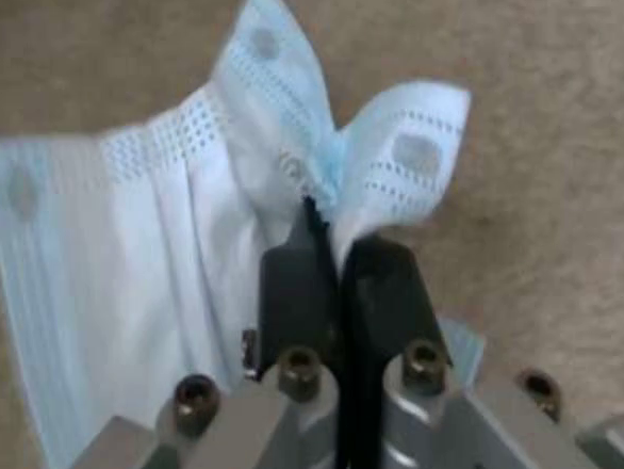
Prompt: For this image, determine the depth of the pale blue face mask at (194, 205). Use cm.
Response: The depth is 12.9 centimeters.

Prompt: how far between the pale blue face mask at (194, 205) and the spot at pixel (154, 225)
Use cm.
Response: Straight line: 1.1 centimeters.

Prompt: what's the real distance the spot at pixel (107, 249) to the spot at pixel (7, 163)
Use cm.
Response: Best guess: 3.1 centimeters.

Prompt: 20 centimeters — is the spot at pixel (7, 163) closer than that to the camera?
Response: yes

